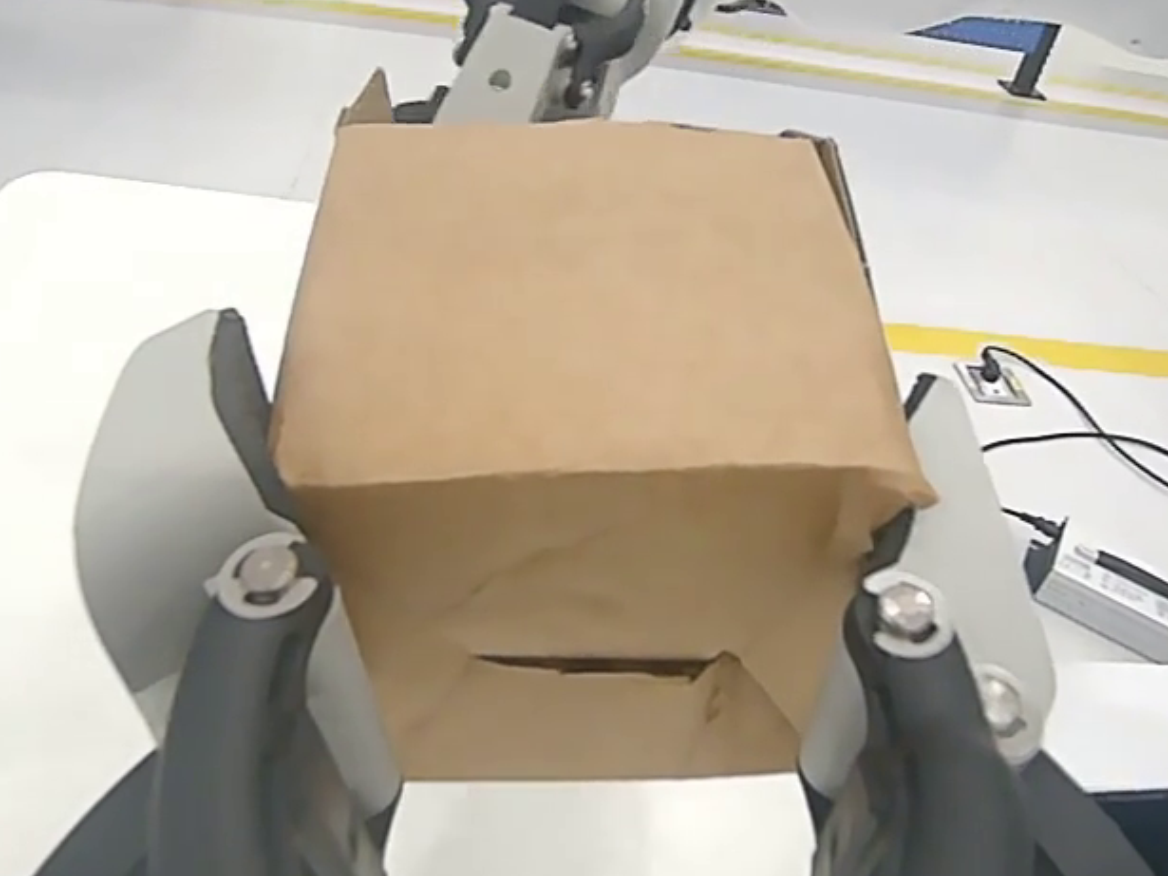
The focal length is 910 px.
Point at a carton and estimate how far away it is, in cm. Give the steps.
Pixel: (572, 320)
Endpoints: (272, 449), (912, 449)
Apparent size = 912 - 272 = 640 px
Actual size ≈ 7.1 cm
Distance = focal length · actual size / apparent size = 910 · 7.1 / 640 = 10.1 cm
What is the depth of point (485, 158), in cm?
12.6
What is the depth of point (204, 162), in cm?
190.8
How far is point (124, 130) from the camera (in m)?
1.98
